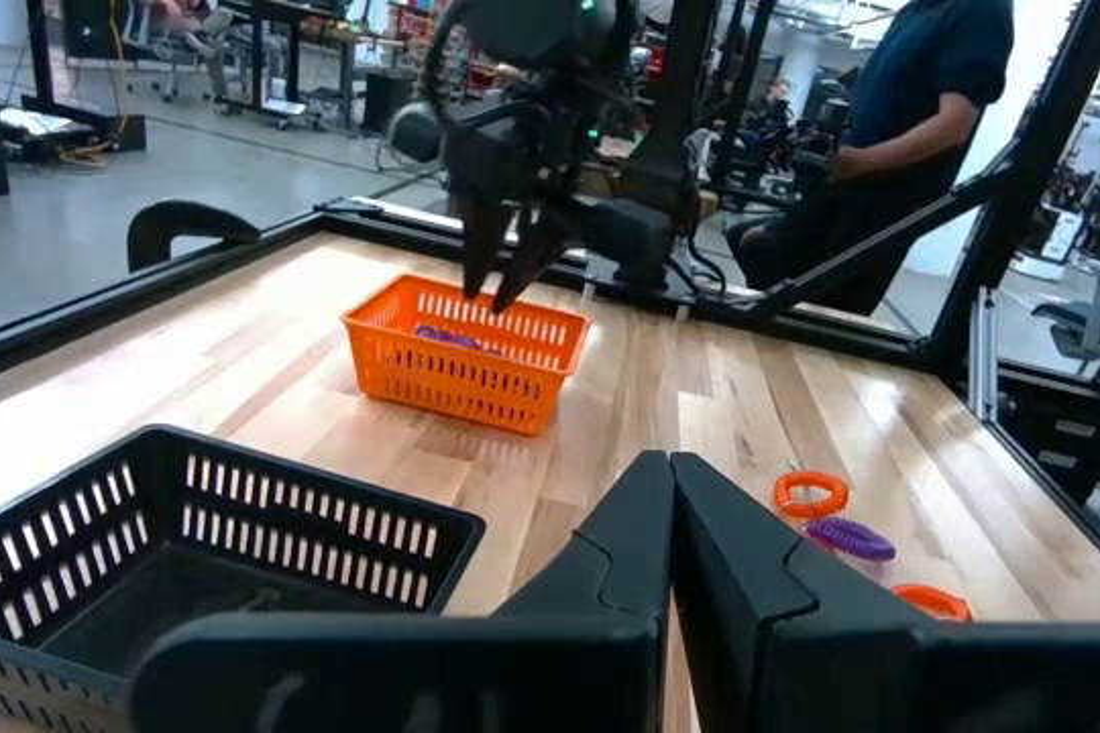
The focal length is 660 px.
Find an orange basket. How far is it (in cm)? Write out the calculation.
Pixel: (493, 385)
Endpoints: (347, 325), (565, 377)
Apparent span = sqrt((565 - 347)**2 + (377 - 325)**2) = 224 px
Physical span ~ 14.2 cm
Depth = focal length * physical span / apparent span = 660 * 14.2 / 224 = 41.8 cm
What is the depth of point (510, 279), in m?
0.441
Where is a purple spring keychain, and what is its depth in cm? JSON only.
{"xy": [846, 536], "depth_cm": 39.7}
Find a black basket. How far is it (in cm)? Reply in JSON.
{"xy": [186, 528], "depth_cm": 29.3}
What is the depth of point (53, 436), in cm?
34.3
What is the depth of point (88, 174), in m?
3.362
